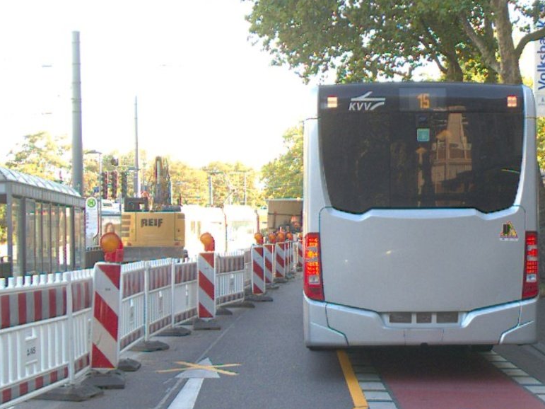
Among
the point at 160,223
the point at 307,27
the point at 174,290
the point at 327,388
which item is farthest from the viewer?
the point at 160,223

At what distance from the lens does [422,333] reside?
11.5 metres

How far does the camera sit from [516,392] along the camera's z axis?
11189 millimetres

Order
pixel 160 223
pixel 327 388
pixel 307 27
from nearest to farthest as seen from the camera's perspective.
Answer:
pixel 327 388, pixel 307 27, pixel 160 223

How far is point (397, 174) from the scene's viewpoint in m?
11.6

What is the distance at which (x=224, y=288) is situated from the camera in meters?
22.0

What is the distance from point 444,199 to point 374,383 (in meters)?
1.95

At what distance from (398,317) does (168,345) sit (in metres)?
4.56

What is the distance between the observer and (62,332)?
1051 centimetres

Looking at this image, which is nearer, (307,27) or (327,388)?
(327,388)

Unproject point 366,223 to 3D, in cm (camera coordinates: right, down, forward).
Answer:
(95, 18, 1153)

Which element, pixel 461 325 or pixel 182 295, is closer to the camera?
pixel 461 325

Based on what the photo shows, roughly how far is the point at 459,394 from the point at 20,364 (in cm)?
419

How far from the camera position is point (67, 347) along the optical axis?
10859 mm

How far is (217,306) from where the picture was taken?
18659mm

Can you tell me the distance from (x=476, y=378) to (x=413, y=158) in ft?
7.92

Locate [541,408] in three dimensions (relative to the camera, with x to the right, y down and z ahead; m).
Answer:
(2.39, 1.73, 9.99)

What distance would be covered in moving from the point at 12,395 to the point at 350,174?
4.13m

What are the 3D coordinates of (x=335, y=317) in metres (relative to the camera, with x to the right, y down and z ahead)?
(0.64, 1.09, 11.55)

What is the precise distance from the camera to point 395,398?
35.0ft

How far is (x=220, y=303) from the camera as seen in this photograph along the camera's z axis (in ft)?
70.7

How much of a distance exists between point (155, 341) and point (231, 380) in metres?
3.52
